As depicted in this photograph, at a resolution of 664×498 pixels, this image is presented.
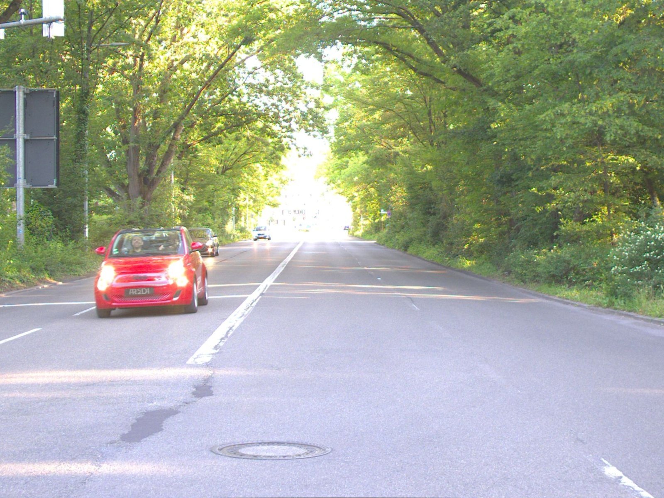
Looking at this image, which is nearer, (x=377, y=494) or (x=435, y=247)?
(x=377, y=494)

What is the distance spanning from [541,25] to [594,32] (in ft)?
14.7

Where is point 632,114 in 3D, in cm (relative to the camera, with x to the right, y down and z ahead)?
(676, -301, 3199)

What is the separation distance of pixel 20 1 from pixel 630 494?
1390 inches

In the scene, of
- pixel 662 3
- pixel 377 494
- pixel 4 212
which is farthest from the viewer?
pixel 4 212

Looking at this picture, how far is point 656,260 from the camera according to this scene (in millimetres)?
25207

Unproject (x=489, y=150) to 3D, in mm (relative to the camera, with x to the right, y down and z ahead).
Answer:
(5315, -3320, 48085)

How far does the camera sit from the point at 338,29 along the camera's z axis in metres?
50.1

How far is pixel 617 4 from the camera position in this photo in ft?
109

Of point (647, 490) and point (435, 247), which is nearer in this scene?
point (647, 490)

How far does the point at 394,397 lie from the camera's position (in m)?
12.5

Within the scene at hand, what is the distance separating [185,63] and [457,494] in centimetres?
6549

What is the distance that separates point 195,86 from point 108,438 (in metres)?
63.1

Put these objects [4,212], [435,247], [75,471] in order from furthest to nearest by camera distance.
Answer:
[435,247]
[4,212]
[75,471]

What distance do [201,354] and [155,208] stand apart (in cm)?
5475

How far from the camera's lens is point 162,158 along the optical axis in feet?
229

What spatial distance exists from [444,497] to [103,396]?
17.5ft

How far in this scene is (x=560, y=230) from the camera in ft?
119

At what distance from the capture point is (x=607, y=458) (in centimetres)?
923

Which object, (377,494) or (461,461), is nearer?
(377,494)

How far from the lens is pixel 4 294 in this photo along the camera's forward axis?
107 ft

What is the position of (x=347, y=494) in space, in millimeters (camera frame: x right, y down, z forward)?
(89, 1352, 7877)

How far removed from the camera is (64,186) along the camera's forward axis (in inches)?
1729
